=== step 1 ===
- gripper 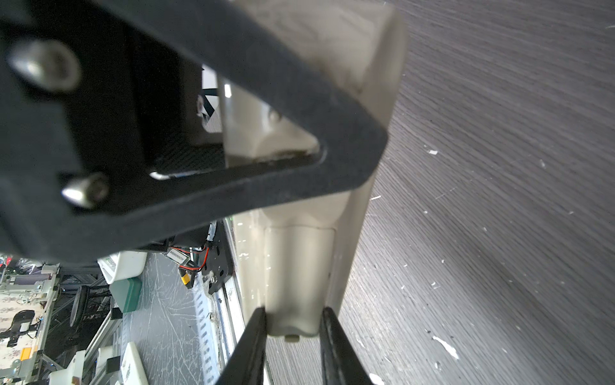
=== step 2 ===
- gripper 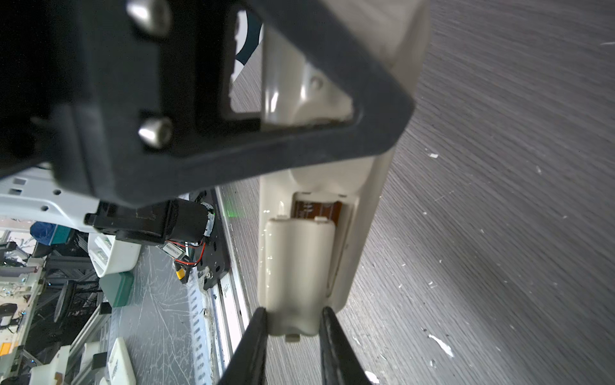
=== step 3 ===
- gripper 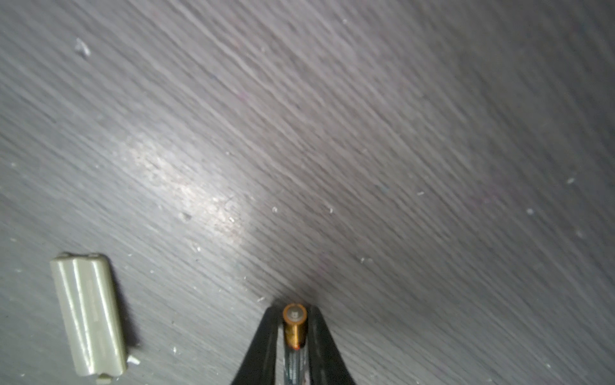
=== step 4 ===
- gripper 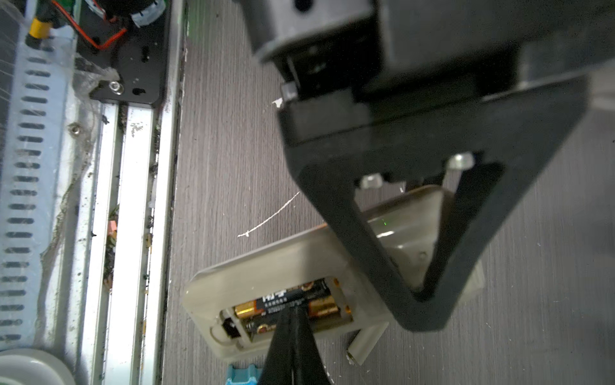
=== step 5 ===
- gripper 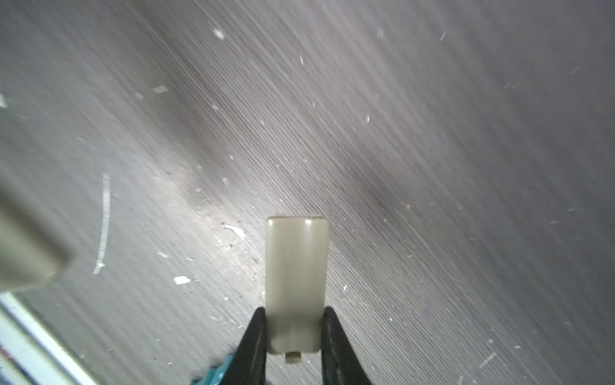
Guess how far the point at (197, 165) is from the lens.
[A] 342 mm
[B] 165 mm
[B]
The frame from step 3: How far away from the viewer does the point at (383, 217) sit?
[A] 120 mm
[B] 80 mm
[B]
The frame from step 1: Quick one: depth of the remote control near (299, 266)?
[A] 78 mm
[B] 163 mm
[A]
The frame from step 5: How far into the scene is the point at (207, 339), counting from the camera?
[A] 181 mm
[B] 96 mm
[A]
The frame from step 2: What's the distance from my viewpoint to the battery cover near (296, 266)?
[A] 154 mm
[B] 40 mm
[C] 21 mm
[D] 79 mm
[D]
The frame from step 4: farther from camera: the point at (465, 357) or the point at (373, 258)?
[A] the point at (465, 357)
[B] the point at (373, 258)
[A]
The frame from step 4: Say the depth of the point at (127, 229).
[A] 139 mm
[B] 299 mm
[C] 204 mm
[C]
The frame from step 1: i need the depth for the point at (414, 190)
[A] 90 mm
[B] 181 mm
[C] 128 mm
[B]
